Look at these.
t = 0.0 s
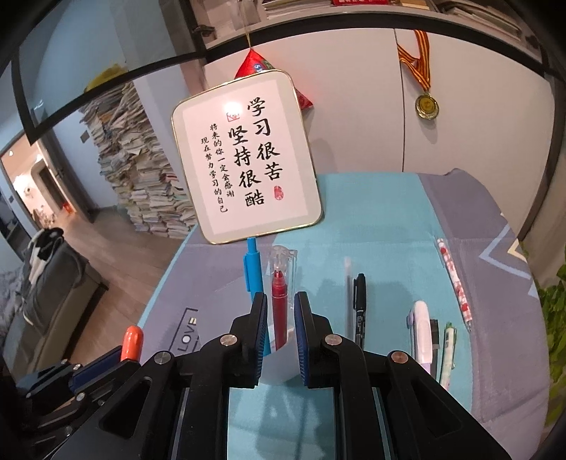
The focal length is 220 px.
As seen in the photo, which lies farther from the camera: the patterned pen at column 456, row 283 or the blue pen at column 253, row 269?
the patterned pen
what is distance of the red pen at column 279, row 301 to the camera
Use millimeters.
124 millimeters
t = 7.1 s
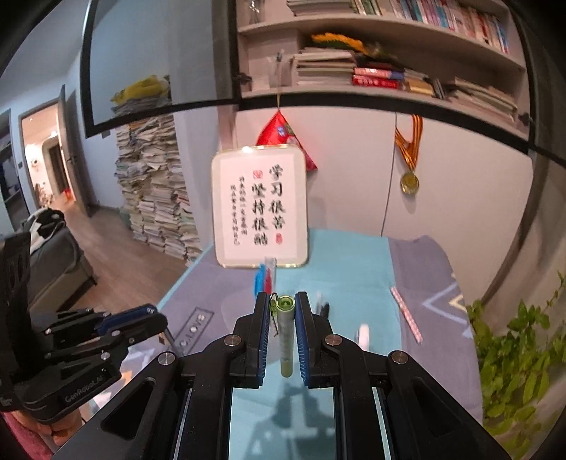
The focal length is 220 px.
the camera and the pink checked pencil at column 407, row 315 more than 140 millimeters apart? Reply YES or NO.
YES
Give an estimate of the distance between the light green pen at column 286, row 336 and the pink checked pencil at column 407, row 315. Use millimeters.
284 millimeters
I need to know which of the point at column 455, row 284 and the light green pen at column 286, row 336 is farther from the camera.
the point at column 455, row 284
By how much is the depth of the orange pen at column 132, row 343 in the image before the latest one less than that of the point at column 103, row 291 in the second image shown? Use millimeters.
961 millimeters
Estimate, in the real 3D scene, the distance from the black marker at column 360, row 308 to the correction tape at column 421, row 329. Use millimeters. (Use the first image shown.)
71 millimeters
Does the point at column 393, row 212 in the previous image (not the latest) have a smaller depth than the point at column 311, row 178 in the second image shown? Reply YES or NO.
YES
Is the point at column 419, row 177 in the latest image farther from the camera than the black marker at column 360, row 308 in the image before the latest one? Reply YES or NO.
YES
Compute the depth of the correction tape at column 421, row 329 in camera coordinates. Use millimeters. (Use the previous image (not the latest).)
162 millimeters
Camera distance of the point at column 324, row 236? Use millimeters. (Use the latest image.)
532 millimeters
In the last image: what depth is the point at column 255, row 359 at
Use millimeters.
71 millimeters
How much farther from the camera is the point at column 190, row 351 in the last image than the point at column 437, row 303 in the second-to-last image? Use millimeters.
95 millimeters
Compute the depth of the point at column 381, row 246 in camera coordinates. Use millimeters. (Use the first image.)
266 millimeters
